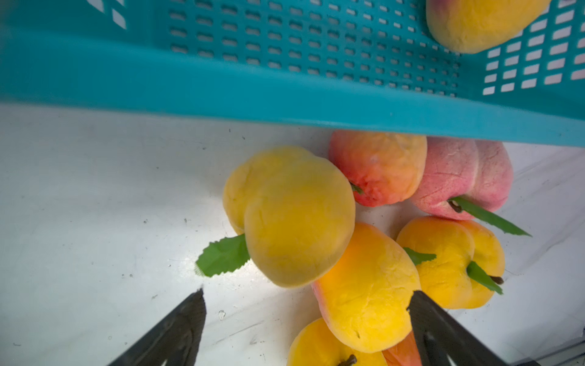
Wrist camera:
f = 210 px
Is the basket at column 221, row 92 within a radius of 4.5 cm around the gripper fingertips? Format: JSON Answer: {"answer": false}
